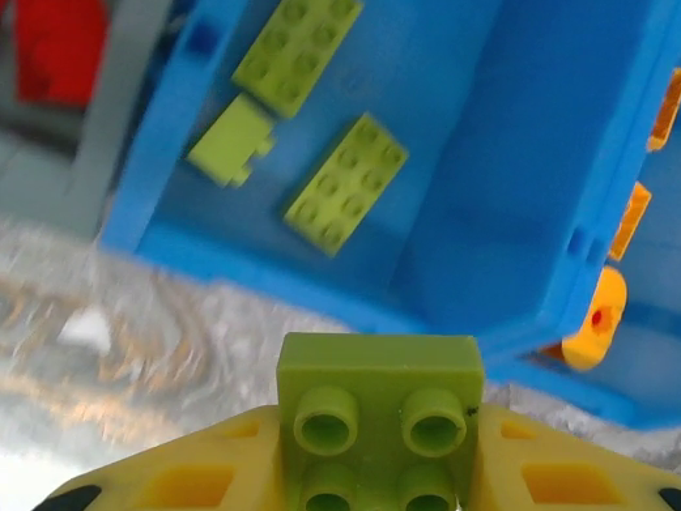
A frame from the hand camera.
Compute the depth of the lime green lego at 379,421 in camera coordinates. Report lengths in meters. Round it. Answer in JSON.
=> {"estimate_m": 0.08}
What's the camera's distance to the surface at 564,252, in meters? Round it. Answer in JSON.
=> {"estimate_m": 0.18}
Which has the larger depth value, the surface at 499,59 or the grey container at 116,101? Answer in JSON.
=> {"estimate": "surface at 499,59"}
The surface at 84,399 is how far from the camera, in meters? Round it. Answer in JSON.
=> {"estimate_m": 0.24}
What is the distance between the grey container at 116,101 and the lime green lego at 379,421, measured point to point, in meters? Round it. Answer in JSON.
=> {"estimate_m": 0.11}
